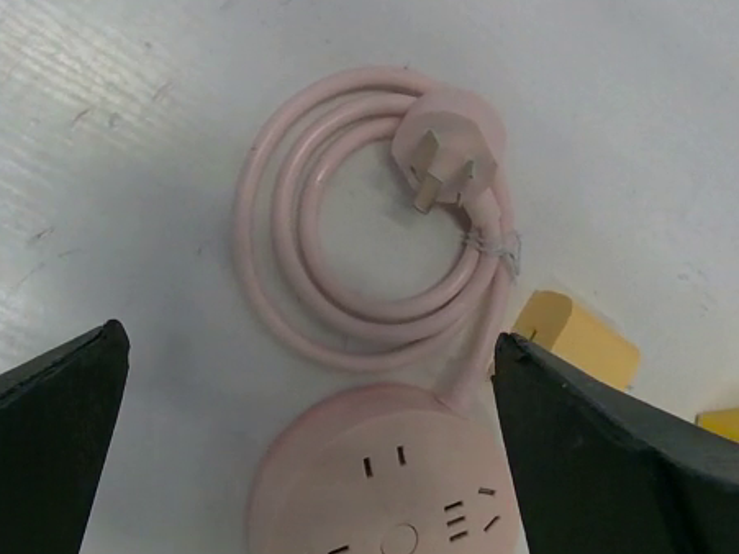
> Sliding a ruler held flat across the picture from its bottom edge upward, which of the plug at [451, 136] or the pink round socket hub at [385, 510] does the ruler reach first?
The pink round socket hub.
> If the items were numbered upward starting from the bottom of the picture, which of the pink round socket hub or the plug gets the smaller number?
The pink round socket hub.
